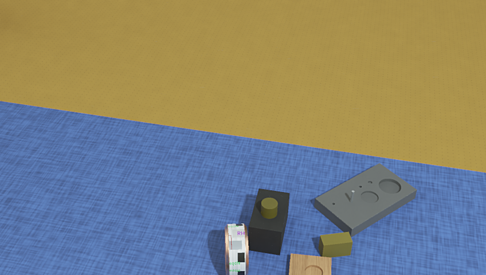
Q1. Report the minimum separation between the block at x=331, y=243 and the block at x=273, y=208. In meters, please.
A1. 0.062 m

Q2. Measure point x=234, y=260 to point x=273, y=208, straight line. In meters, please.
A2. 0.118 m

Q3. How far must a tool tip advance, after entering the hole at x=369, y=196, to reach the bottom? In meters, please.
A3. 0.004 m

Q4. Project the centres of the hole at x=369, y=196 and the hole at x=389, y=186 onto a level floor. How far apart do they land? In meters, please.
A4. 0.052 m

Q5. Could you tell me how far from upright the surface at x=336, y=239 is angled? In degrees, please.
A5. 90°

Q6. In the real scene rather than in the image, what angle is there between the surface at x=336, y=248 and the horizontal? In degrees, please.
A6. 90°

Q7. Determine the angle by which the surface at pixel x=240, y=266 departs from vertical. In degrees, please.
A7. 14°

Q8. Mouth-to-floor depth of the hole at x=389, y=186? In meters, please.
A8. 0.007 m

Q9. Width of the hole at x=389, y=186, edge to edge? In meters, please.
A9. 0.041 m

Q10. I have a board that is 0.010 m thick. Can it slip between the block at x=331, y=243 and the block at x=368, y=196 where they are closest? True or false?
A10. true

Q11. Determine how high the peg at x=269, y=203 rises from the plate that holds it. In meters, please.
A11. 0.022 m

